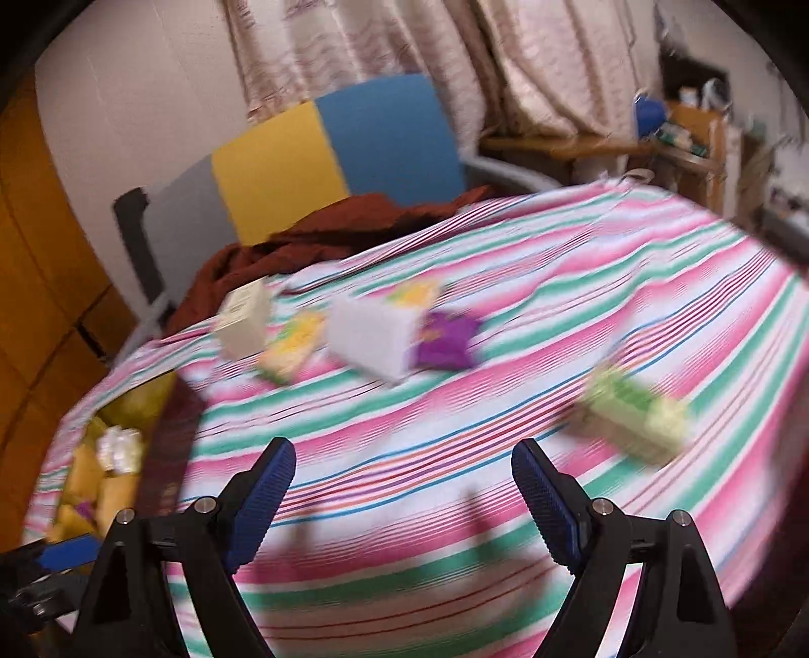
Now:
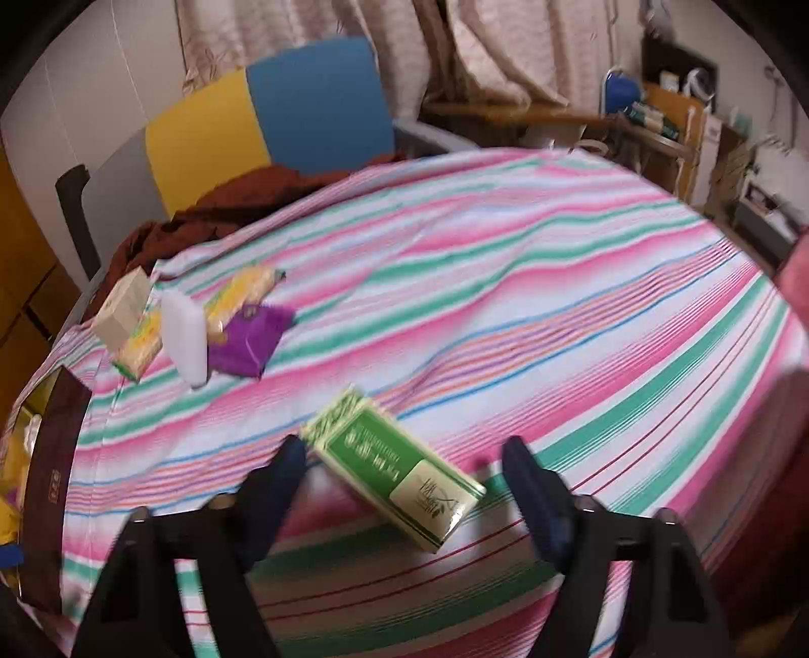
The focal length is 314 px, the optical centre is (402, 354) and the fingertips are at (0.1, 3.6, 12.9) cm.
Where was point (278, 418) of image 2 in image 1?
[512, 400]
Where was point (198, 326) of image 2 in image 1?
[408, 323]
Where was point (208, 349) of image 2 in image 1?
[408, 347]
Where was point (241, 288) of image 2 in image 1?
[416, 297]
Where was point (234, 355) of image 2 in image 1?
[446, 351]
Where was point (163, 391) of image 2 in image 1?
[341, 391]
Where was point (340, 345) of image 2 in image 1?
[537, 341]
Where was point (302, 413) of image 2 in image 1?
[532, 394]
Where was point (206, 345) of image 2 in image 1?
[408, 344]
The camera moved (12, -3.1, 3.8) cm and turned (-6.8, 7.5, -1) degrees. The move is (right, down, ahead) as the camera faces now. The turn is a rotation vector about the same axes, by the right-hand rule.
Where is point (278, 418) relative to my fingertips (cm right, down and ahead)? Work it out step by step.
Match in image 1: (512, 400)
Lens distortion: too large to triangulate
Depth ≈ 17.6 cm
Right of the camera ≈ -7.5 cm
Down from the camera ≈ 3.9 cm
Offset = (right, down, depth) - fingertips = (-7.5, 3.9, 17.6) - (0.1, 3.6, 12.9) = (-7.6, 0.3, 4.7) cm
Between the fingers? no
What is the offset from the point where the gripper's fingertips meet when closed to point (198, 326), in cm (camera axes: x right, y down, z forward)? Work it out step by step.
Match in image 1: (408, 323)
Lens distortion: too large to triangulate
Depth ≈ 18.7 cm
Right of the camera ≈ -14.4 cm
Down from the camera ≈ -2.0 cm
Offset = (right, down, depth) - fingertips = (-14.4, -2.0, 18.7) - (0.1, 3.6, 12.9) = (-14.5, -5.6, 5.8) cm
Between the fingers? no
